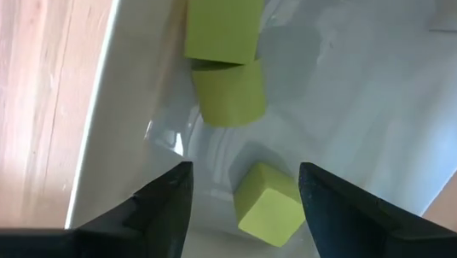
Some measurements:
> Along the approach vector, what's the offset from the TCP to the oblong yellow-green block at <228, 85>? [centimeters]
3.0 cm.
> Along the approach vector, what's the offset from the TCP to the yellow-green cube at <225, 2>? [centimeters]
2.0 cm.
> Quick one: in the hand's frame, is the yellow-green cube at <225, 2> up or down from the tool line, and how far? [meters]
Up by 0.065 m.
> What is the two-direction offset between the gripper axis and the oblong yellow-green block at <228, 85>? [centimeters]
Left by 0.9 cm and up by 3.0 cm.
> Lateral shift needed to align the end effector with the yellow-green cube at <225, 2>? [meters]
Left by 0.010 m.
